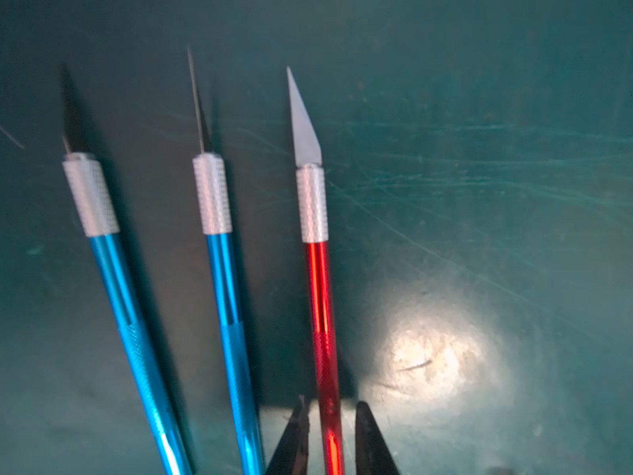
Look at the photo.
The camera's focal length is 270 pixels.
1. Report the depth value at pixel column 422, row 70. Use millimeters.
75 millimetres
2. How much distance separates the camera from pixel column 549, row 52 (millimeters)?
72 millimetres
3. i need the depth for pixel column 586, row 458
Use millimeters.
95 millimetres
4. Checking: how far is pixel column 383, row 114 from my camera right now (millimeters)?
77 millimetres
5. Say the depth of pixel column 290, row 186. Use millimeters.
82 millimetres
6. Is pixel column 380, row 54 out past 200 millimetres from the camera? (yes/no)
No
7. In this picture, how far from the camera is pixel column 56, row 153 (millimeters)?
84 millimetres
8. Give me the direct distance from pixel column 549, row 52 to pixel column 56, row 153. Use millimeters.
143 millimetres
